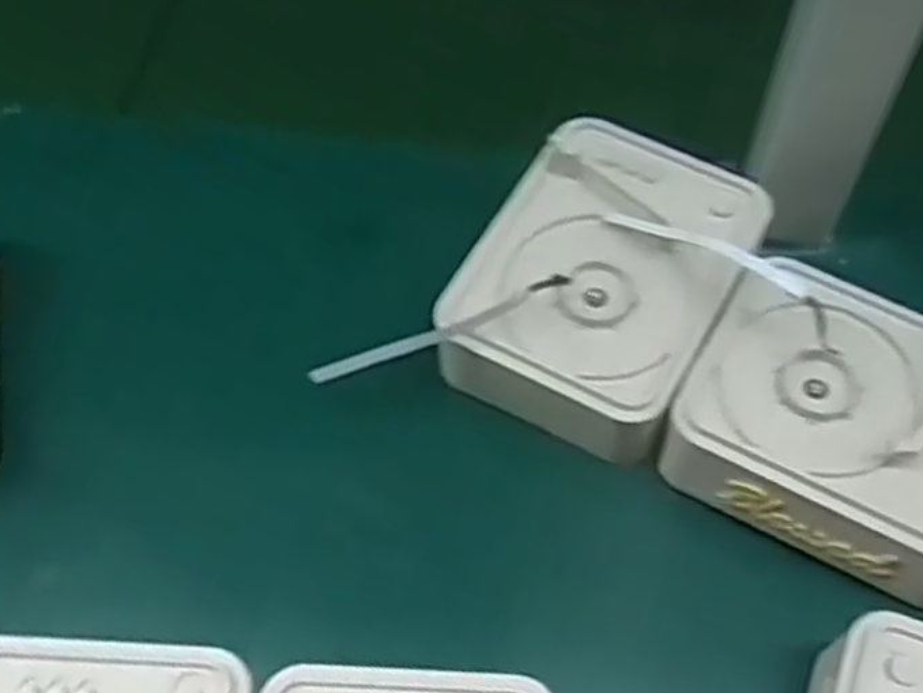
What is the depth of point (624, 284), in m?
0.38
